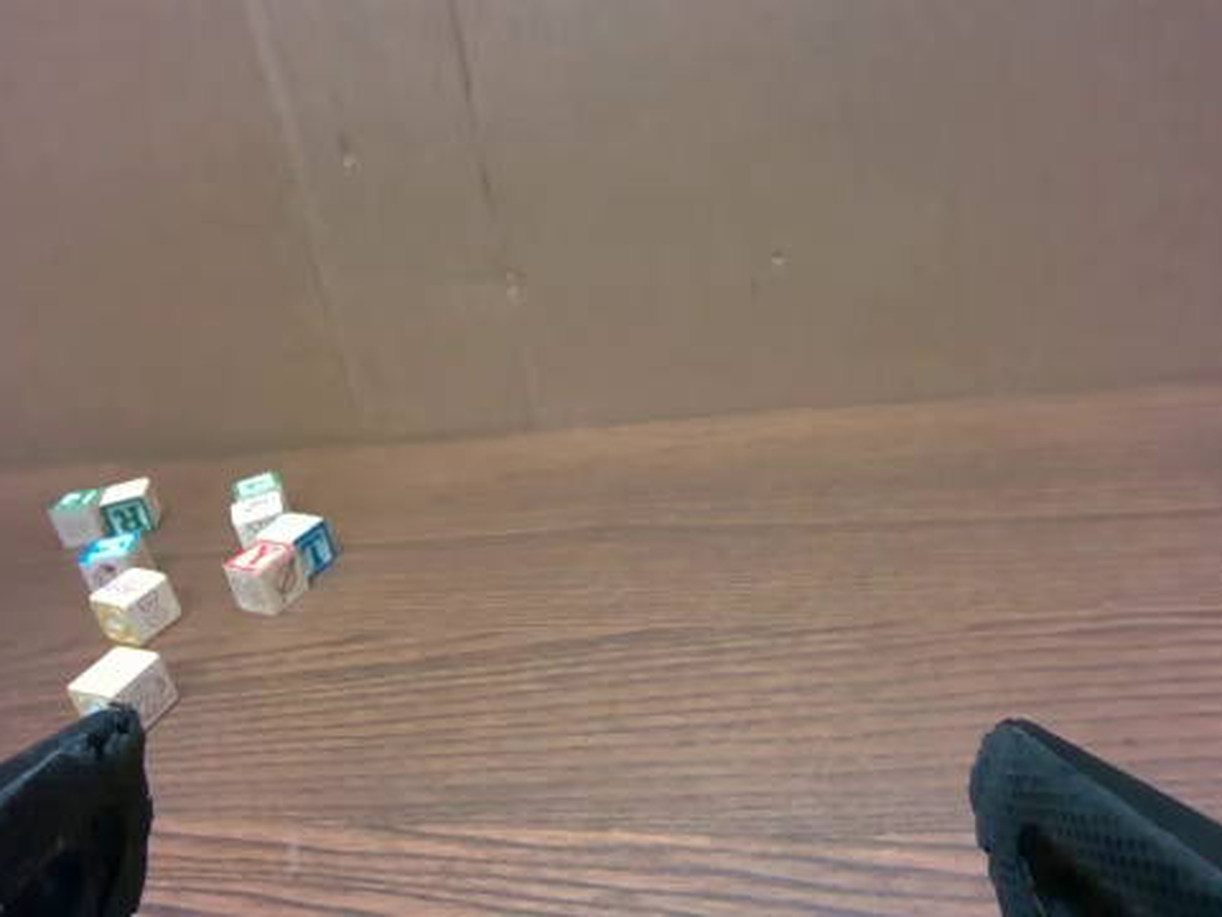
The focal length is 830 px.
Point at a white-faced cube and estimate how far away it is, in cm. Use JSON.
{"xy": [263, 571], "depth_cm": 46.1}
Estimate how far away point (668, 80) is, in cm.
52.9
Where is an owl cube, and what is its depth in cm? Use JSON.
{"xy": [133, 602], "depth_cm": 45.3}
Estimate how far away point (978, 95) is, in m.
0.505
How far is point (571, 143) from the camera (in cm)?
55.6
